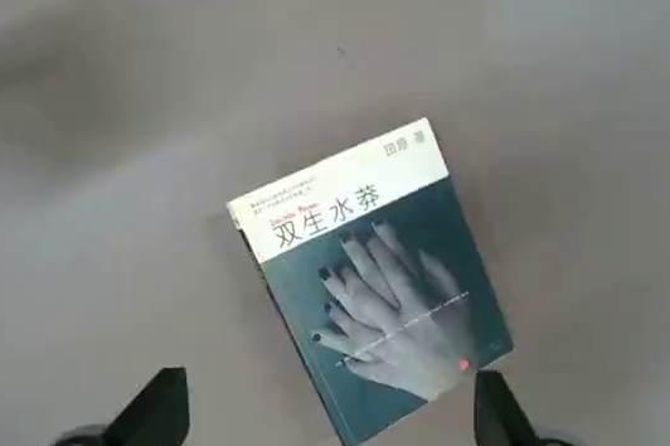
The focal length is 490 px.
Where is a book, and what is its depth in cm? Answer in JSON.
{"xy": [359, 240], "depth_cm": 37.3}
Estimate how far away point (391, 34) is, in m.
0.382
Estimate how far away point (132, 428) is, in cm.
10.8
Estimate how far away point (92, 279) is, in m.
0.371
